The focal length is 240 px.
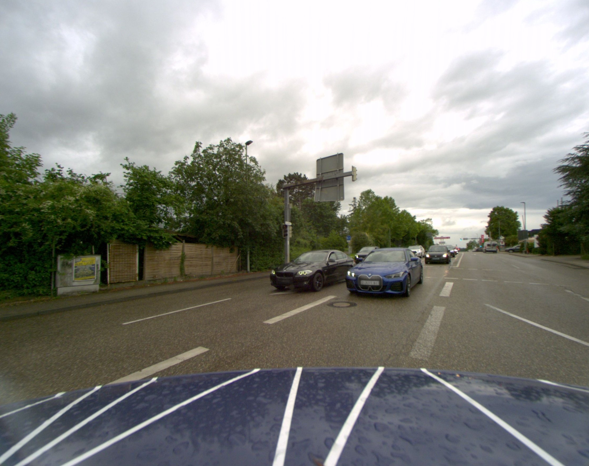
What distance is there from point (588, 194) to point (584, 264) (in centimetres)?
759

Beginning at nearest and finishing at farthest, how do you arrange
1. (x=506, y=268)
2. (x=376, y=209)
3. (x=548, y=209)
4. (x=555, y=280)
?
(x=555, y=280)
(x=506, y=268)
(x=548, y=209)
(x=376, y=209)

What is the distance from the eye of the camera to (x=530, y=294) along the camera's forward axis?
7271mm

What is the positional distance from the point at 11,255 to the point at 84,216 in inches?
91.6

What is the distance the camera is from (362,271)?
7.62m

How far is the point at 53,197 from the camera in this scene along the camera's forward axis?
8040mm

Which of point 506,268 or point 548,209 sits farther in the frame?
point 548,209

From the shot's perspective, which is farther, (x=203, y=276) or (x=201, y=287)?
(x=203, y=276)

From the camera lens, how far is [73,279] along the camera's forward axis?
28.4 feet

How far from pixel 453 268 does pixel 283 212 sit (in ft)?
38.8

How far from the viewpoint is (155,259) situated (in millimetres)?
11485

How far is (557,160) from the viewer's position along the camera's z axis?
20206mm

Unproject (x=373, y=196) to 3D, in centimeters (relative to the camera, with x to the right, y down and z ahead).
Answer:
(1336, -607, 4077)

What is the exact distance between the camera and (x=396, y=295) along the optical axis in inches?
277

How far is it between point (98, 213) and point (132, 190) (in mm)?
2278

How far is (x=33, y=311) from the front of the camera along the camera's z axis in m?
7.16

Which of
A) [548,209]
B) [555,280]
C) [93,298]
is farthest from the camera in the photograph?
[548,209]

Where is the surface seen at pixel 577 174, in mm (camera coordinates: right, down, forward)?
(23629, -4860, 19813)

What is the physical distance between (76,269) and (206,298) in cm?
471

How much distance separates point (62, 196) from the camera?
818cm

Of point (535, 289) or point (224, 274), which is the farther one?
point (224, 274)

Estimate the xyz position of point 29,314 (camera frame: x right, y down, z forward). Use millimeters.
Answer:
(-7522, 2316, 6910)

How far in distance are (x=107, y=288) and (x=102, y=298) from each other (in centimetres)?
107
